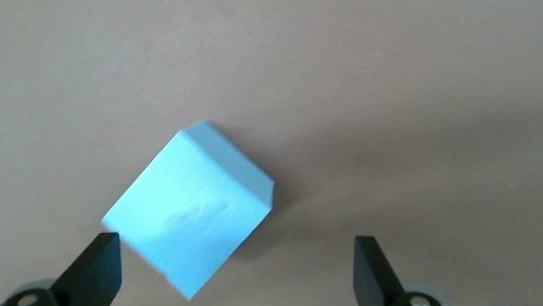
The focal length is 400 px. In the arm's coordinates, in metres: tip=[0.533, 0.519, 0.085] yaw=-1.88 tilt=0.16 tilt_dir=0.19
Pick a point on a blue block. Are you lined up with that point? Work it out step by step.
Blue block: pixel (188, 208)
Going straight down, the gripper lands at: (249, 222)
Error right in the picture ≈ -0.029 m
Error up in the picture ≈ 0.006 m
Picture right, in the arm's axes = (cos(yaw), sin(yaw)) = (cos(-1.88), sin(-1.88)) = (-0.304, -0.953)
Picture up, in the arm's axes = (-sin(yaw), cos(yaw)) = (0.953, -0.304)
Move = error right × picture right + error up × picture up = -0.029 × (-0.304, -0.953) + 0.006 × (0.953, -0.304) = (0.015, 0.026) m
New position = tip + move = (0.533, 0.519) + (0.015, 0.026) = (0.548, 0.545) m
Distance to move = √(0.015² + 0.026²) = 0.030 m
Lined up (within 0.02 m)? 0.030 ≥ 0.02, so no
